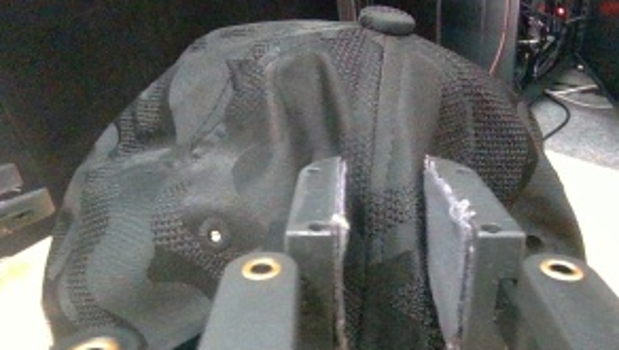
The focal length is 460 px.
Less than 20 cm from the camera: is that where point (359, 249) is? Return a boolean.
true
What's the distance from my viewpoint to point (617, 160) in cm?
148.5
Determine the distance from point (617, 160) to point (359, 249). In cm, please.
172.3
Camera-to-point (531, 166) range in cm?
13.3
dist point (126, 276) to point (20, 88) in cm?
117.6
